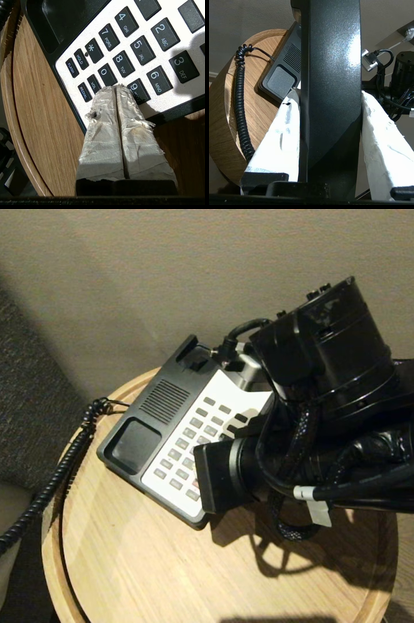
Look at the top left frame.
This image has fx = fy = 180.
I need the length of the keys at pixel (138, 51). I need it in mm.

roughly 15 millimeters

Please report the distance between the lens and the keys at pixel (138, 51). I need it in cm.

roughly 10.7 centimeters

